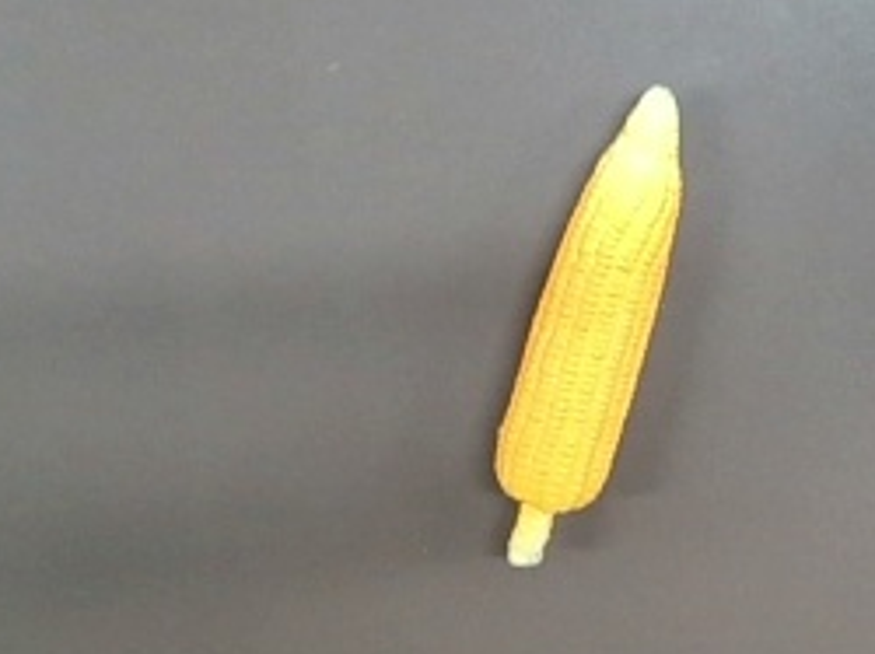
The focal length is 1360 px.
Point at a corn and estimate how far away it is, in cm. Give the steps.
Position in the image: (572, 386)
Edge pixels: (523, 563), (661, 89)
Span in the image = sqrt((661 - 523)^2 + (563 - 89)^2) = 494 px
Physical span: about 21.2 cm
Depth = focal length * physical span / span in the image = 1360 * 21.2 / 494 = 58.4 cm
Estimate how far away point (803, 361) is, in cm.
59.7
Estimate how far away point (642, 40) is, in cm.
56.9
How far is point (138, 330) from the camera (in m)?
0.59
